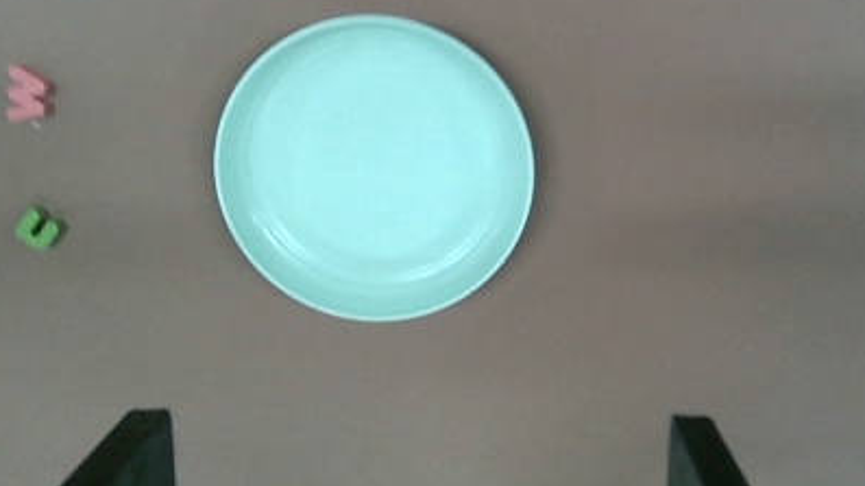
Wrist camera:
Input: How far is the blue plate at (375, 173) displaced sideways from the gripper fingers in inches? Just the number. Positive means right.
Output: -2.2
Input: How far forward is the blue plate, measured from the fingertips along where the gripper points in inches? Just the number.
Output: 15.0
